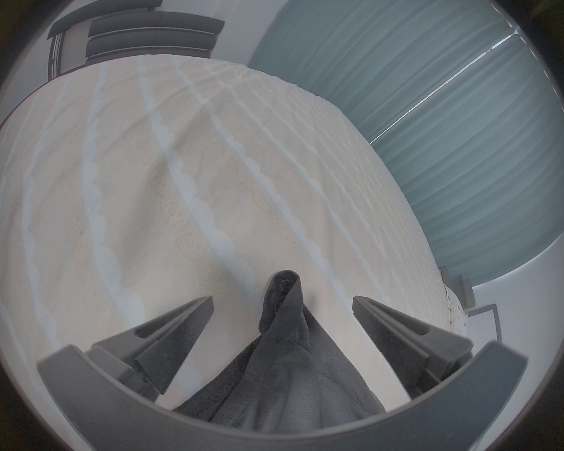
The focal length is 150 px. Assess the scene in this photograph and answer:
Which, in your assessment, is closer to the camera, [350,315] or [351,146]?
[350,315]

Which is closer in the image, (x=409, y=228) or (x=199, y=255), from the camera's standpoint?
(x=199, y=255)

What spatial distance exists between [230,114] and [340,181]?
21.7cm

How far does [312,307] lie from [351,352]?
0.083 metres

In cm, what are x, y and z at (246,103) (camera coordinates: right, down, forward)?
(-6.1, -21.2, 21.9)

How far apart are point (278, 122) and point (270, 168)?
5.36 inches

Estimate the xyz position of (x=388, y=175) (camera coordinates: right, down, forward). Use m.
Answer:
(0.562, -0.259, 0.678)

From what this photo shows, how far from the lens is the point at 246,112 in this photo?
20.6cm

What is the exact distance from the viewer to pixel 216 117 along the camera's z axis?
0.165 metres

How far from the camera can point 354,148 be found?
472 mm

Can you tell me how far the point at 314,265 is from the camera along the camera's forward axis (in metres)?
0.151

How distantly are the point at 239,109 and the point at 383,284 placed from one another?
369 mm

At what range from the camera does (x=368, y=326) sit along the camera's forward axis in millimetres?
67

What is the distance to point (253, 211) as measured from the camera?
13.9 cm

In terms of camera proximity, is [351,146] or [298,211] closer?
[298,211]

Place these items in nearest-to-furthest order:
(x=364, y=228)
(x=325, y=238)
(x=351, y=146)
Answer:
(x=325, y=238) < (x=364, y=228) < (x=351, y=146)

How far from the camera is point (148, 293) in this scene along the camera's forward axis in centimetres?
7.1

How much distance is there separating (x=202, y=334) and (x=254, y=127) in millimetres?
245

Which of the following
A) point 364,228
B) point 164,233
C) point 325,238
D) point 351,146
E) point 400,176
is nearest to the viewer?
point 164,233

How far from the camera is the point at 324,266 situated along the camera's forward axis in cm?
15.9

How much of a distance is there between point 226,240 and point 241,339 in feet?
0.243

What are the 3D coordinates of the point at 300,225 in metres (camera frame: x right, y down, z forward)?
(0.020, 0.001, 0.163)

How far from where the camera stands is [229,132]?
166 mm
